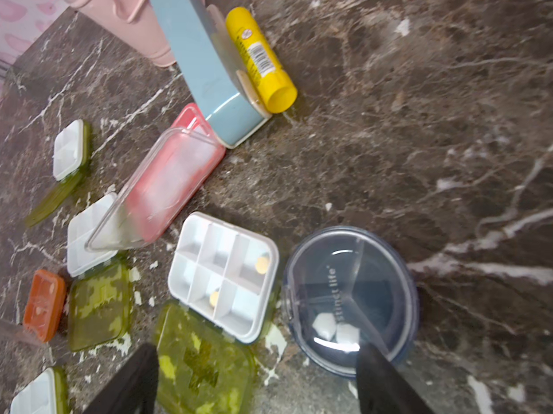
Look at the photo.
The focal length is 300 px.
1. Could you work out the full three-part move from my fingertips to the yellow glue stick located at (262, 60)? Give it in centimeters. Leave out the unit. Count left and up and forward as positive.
[-0.5, +6.9, +17.9]
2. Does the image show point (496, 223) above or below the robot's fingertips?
above
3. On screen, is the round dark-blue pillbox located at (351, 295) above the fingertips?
yes
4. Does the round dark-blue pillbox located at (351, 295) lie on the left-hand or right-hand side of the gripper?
right
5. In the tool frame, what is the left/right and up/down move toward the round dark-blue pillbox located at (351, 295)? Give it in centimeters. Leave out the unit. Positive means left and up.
[-5.2, -3.3]
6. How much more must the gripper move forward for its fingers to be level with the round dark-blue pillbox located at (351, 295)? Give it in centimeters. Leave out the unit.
5.9
